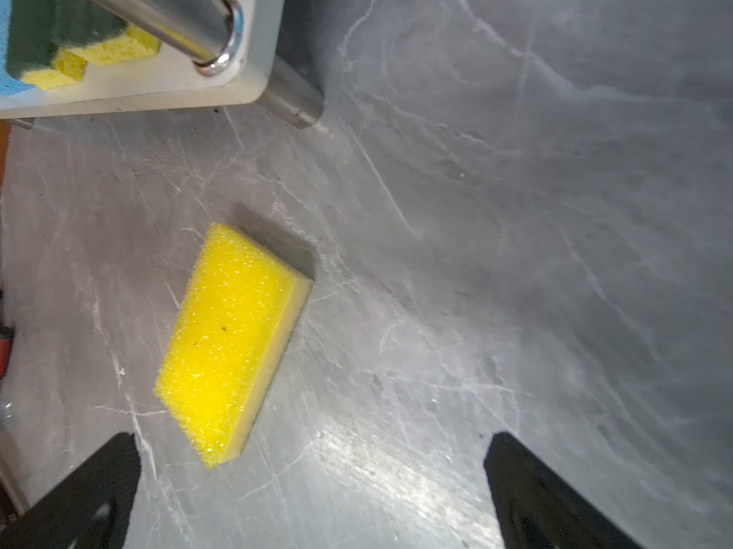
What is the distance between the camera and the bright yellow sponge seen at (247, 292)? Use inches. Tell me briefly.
The distance from the camera to the bright yellow sponge seen at (247, 292) is 7.2 in.

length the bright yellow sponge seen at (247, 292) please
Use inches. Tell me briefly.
The overall length of the bright yellow sponge seen at (247, 292) works out to 4.4 in.

